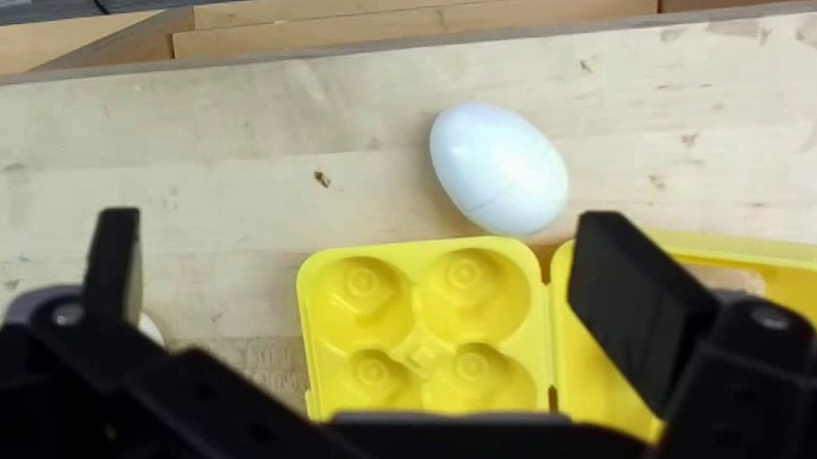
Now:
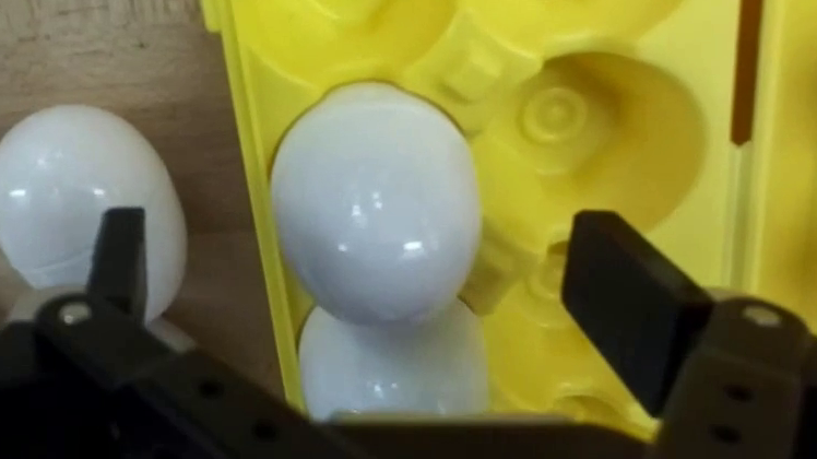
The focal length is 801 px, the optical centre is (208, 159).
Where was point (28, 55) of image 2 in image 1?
hidden
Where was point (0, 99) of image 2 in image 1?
hidden
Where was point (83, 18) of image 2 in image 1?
hidden
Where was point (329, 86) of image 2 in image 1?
hidden
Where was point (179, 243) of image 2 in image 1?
out of view
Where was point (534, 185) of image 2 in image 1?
hidden
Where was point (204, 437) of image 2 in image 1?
on the gripper
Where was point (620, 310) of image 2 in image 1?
on the gripper
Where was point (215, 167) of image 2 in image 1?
out of view
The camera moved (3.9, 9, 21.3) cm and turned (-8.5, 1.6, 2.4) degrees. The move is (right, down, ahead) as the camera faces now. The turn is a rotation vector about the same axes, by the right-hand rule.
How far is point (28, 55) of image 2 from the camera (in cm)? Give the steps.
Same point in image 1: hidden, so can't triangulate
Estimated depth ≈ 21.3 cm
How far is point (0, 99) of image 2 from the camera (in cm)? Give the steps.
Same point in image 1: hidden, so can't triangulate
Estimated depth ≈ 22.0 cm
